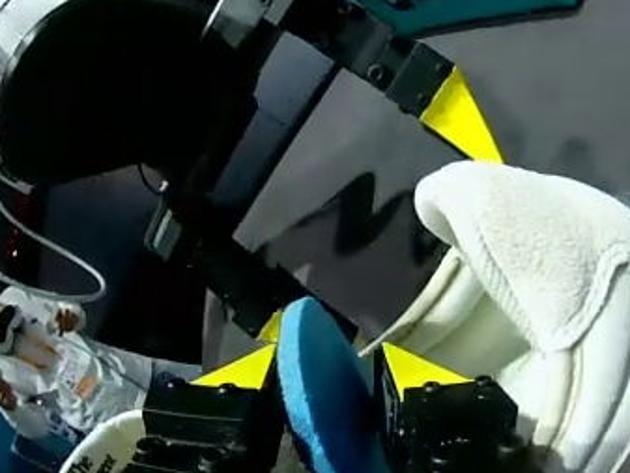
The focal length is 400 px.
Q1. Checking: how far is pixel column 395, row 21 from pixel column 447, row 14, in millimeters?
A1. 137 millimeters.

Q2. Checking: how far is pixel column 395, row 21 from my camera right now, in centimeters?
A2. 50.0 centimeters.

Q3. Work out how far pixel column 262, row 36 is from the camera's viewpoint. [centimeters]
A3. 12.0 centimeters.

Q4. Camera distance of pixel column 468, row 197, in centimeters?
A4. 7.1 centimeters.

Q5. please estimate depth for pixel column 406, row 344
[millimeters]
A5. 130 millimeters.

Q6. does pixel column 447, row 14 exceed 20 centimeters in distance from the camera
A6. Yes.

